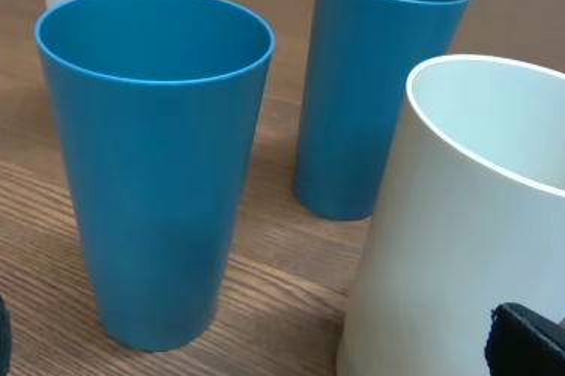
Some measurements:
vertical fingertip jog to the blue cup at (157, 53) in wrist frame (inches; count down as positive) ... -0.4
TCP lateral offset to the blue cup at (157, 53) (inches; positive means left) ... +1.8
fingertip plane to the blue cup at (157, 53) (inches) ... 6.4
